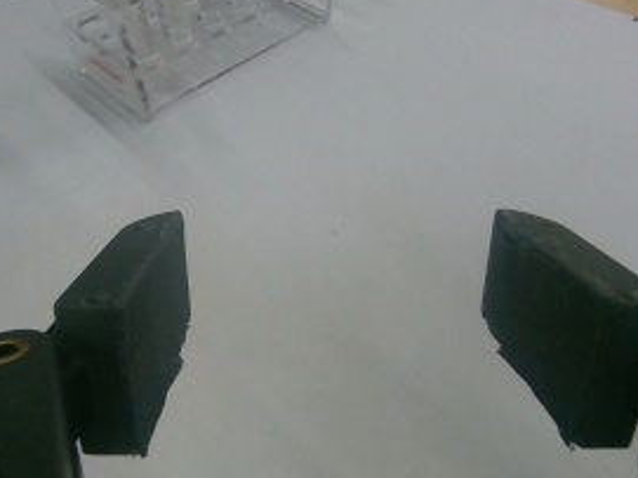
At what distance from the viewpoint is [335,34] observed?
353 mm

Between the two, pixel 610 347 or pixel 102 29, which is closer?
pixel 610 347

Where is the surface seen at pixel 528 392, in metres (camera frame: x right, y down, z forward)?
(0.080, 0.059, 0.197)

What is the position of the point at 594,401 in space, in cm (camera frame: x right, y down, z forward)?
(4.1, 2.4, 7.6)

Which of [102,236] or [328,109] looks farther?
[328,109]

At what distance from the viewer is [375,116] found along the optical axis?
299 millimetres

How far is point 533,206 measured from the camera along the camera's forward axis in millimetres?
256

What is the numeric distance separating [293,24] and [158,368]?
1.049 ft

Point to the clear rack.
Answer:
(191, 29)

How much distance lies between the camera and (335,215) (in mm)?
252

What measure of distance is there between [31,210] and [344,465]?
0.195 meters

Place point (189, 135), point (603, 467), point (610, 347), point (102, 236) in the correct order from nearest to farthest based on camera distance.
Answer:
1. point (610, 347)
2. point (603, 467)
3. point (102, 236)
4. point (189, 135)

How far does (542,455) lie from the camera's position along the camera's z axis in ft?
0.598

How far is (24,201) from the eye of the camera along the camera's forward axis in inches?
10.13

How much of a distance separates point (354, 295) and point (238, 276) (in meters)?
0.052

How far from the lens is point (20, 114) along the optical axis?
11.84 inches

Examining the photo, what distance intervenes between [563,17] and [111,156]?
1.037ft

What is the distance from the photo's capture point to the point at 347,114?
300 mm
